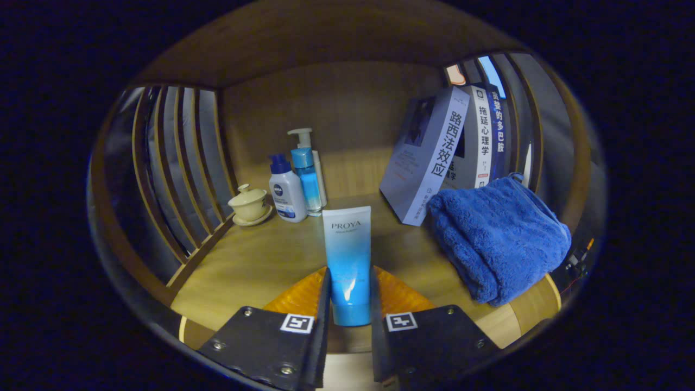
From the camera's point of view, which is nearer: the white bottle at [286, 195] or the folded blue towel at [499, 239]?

The folded blue towel

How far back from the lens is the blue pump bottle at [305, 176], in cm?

30.2 cm

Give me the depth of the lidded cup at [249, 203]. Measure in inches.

11.3 in

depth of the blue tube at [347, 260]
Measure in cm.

13.2 cm

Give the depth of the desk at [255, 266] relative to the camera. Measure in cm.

20.3 cm

